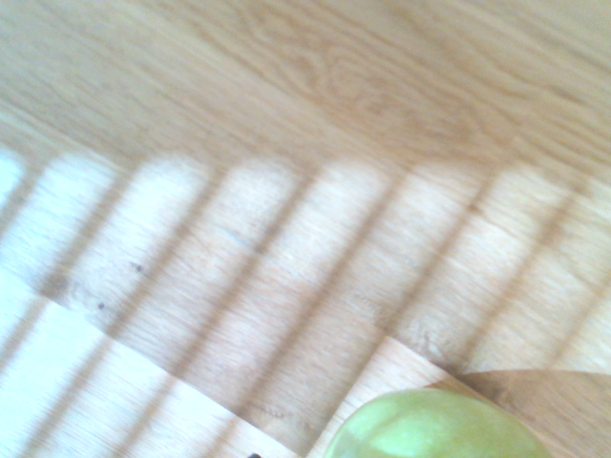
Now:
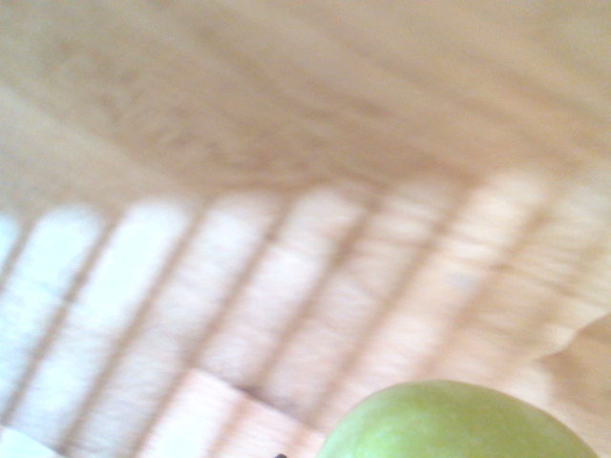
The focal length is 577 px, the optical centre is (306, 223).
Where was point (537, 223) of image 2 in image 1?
out of view
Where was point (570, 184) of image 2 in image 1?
out of view
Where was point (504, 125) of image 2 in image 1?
out of view
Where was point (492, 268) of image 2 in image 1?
out of view
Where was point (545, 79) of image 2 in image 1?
out of view
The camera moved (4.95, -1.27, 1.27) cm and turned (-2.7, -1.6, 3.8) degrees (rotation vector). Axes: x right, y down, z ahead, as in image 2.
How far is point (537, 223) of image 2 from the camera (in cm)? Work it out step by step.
Match in image 1: out of view, so can't triangulate
Depth by eye: about 14.6 cm
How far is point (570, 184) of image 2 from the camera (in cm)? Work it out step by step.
Match in image 1: out of view, so can't triangulate
Depth by eye: about 14.5 cm
